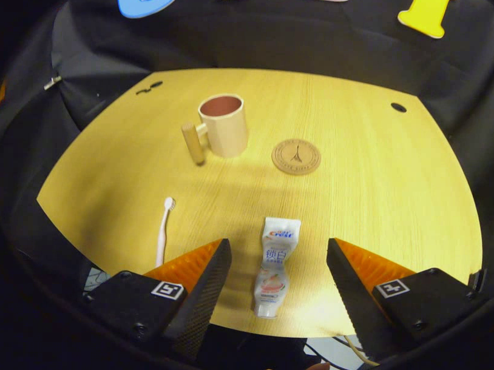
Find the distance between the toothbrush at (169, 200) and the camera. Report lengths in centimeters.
26.8 centimeters
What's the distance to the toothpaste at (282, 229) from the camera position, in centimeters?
24.0 centimeters
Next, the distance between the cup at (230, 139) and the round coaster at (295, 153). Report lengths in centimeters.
11.8 centimeters
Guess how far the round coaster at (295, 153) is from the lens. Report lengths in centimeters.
34.8 centimeters
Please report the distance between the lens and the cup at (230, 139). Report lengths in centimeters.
32.0 centimeters
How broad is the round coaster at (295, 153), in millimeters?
87 millimeters
